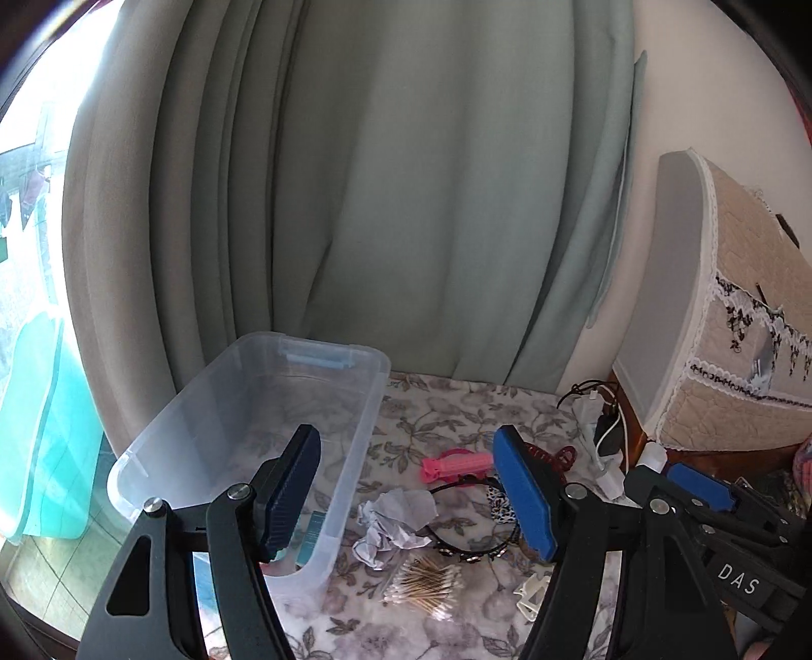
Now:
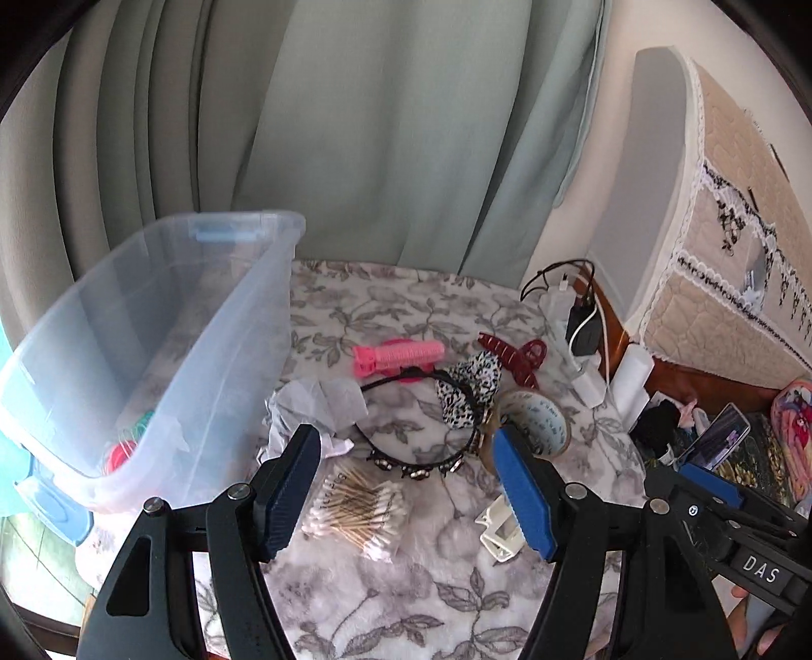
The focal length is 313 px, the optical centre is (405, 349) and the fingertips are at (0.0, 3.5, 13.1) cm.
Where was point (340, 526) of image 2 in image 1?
[415, 597]
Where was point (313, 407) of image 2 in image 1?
[402, 514]
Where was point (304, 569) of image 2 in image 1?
[382, 628]
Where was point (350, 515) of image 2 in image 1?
[423, 588]
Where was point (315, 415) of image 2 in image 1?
[404, 520]
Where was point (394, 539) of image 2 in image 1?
[454, 606]
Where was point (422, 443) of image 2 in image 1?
[475, 536]
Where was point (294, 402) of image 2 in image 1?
[387, 510]
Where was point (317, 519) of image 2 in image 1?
[397, 591]
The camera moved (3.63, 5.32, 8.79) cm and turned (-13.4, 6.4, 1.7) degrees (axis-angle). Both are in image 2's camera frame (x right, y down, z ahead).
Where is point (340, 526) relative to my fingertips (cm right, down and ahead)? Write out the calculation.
Same point in image 1: (415, 597)
Lens distortion: too large to triangulate
Depth ≈ 20.9 cm
Right of the camera ≈ -5.0 cm
Down from the camera ≈ 13.7 cm
From the fingertips = (right, down, depth) - fingertips = (-5.0, 13.7, 20.9) - (0.0, 3.5, 13.1) = (-5.0, 10.2, 7.8) cm
Between the fingers? no
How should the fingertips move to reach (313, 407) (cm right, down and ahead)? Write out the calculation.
Same point in image 1: (402, 514)
Lens distortion: too large to triangulate
Depth ≈ 22.6 cm
Right of the camera ≈ -6.9 cm
Down from the camera ≈ 4.4 cm
From the fingertips = (right, down, depth) - fingertips = (-6.9, 4.4, 22.6) - (0.0, 3.5, 13.1) = (-6.9, 0.9, 9.5) cm
Between the fingers? no
